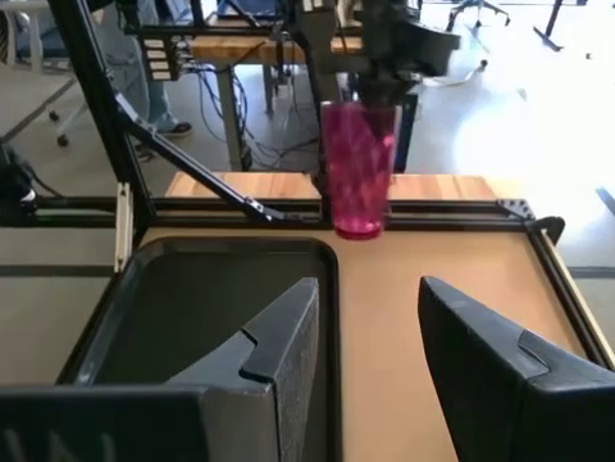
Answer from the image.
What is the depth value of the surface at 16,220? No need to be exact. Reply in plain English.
In this image, the depth of the surface at 16,220 is roughly 86 centimeters.

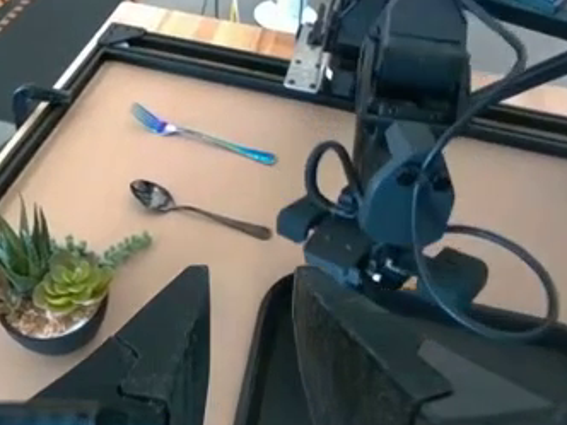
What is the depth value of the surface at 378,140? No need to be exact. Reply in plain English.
In this image, the depth of the surface at 378,140 is roughly 43 centimeters.

